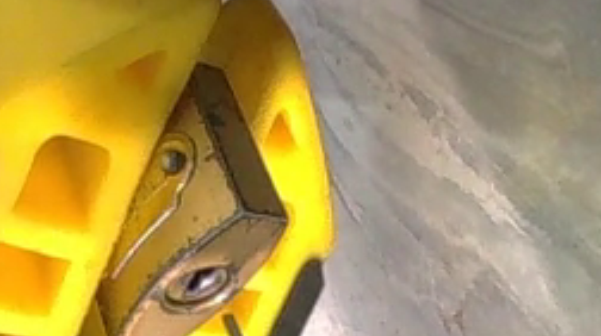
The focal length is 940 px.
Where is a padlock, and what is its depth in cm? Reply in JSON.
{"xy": [184, 222], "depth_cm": 10.6}
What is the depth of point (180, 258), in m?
0.105
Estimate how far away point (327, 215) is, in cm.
12.9
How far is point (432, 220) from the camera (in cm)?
13.9
